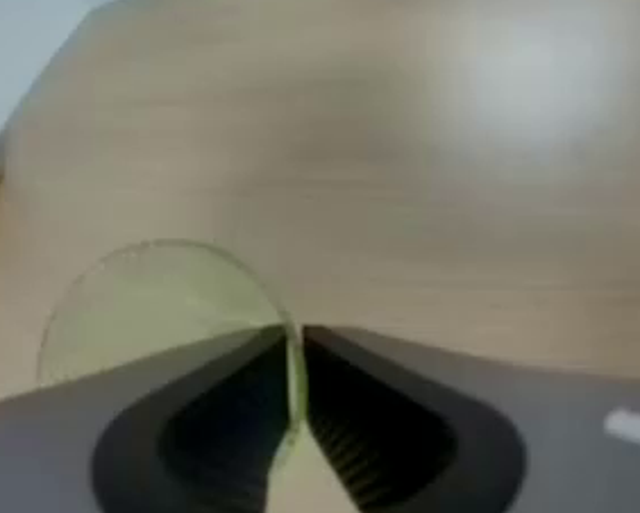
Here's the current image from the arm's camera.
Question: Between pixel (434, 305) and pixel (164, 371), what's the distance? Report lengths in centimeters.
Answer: 14.5 cm

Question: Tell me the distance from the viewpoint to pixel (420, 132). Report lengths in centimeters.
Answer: Maybe 22.3 cm.

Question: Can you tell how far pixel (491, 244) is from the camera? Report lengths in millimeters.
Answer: Depth: 191 mm.

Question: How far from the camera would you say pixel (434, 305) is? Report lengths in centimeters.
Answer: Somewhere near 18.9 cm.

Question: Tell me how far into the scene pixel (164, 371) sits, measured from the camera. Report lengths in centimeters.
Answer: I'd say 8.4 cm.

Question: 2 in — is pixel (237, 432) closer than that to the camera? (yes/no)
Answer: no

